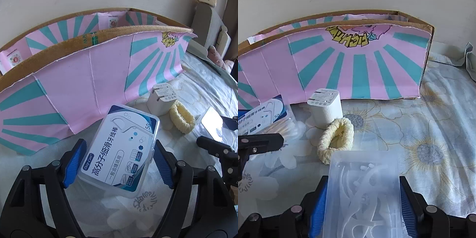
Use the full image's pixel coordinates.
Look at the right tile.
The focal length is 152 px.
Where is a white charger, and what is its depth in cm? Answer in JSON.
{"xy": [325, 111], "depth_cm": 14.0}
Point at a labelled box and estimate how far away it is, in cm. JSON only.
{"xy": [264, 119], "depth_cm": 13.7}
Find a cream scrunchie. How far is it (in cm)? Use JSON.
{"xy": [335, 138], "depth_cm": 14.9}
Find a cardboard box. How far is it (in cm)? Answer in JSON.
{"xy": [337, 66], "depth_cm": 15.0}
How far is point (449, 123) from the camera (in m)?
0.163
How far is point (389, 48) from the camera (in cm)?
13.3
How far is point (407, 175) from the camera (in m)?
0.129
